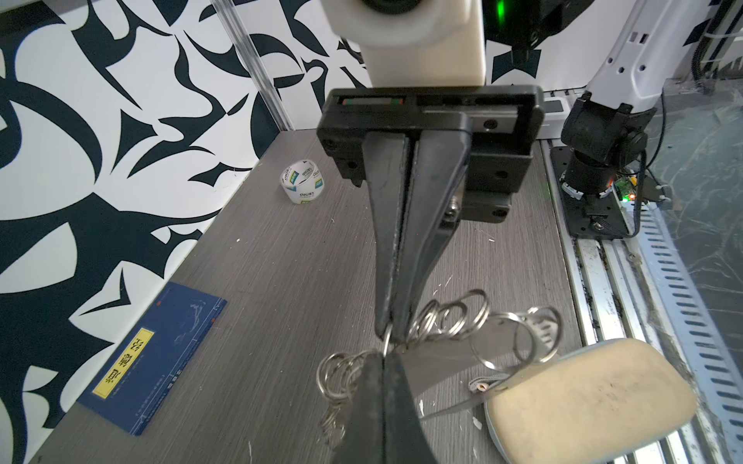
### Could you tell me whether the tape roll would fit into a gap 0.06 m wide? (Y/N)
N

